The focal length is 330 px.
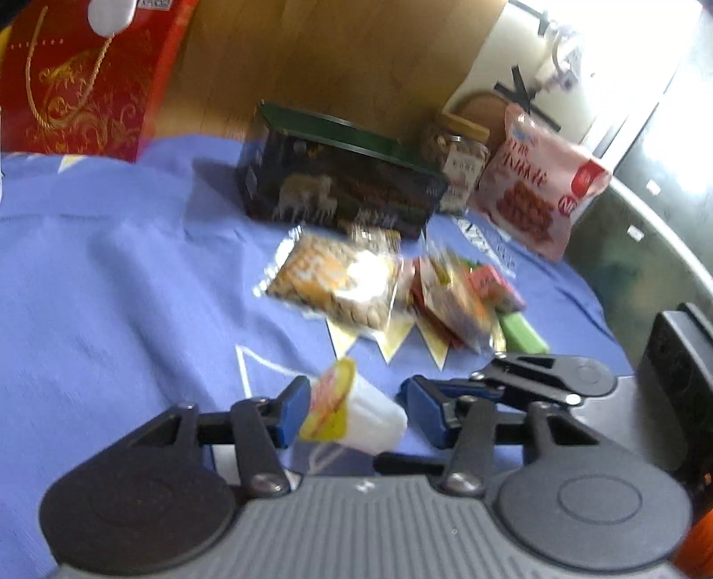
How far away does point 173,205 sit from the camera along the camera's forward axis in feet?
0.77

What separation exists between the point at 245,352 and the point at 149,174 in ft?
0.71

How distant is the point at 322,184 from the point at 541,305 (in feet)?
1.06

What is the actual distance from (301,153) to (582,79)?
0.67 metres

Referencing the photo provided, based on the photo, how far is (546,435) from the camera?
70 mm

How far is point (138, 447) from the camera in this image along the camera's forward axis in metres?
0.07

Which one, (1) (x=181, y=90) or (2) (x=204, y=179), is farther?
(1) (x=181, y=90)

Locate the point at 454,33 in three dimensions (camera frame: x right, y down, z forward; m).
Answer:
(0.136, -0.414, 0.363)

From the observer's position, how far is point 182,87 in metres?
0.32

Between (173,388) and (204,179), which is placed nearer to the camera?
(173,388)

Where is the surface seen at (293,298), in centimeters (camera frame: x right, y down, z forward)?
(-4.8, -0.5, 22.1)

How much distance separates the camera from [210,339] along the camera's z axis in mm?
169

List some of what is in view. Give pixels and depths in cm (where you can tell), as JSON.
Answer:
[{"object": "dark box", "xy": [343, 177], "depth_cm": 28.3}, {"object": "small white jelly cup", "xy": [356, 411]}, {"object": "jar", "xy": [454, 164], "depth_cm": 45.0}, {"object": "blue cloth", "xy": [111, 276], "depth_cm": 16.0}, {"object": "pink snack bag", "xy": [539, 187], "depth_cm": 50.3}, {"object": "red gift bag", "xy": [84, 75]}]

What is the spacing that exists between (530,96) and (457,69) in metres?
0.19

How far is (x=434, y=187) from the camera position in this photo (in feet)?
1.10

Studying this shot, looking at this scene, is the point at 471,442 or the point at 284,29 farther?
the point at 284,29

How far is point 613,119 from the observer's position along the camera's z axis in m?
0.53

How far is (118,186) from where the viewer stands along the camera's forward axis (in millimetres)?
216
